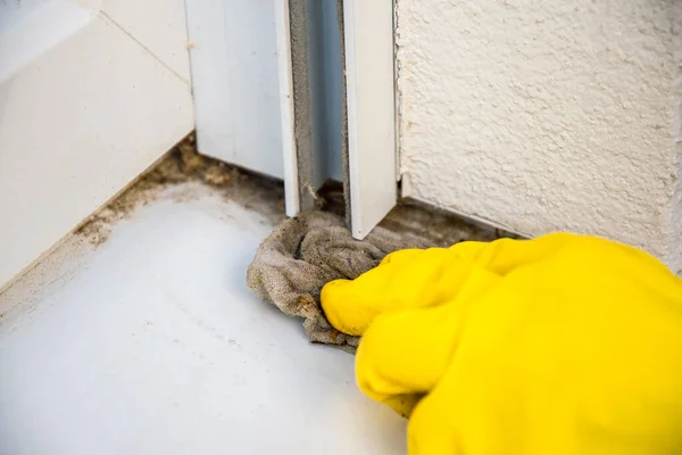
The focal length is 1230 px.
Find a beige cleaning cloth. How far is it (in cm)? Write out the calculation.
Location: (317, 266)
Edges: (258, 294), (413, 234)
Size in pixels = sqrt((413 - 258)^2 + (294 - 234)^2) = 166 px
True size: about 8.0 cm
Depth = focal length * true size / size in pixels = 1230 * 8.0 / 166 = 59.3 cm
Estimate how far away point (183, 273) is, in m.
0.608
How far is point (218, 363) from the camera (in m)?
0.559
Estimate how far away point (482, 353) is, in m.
0.481
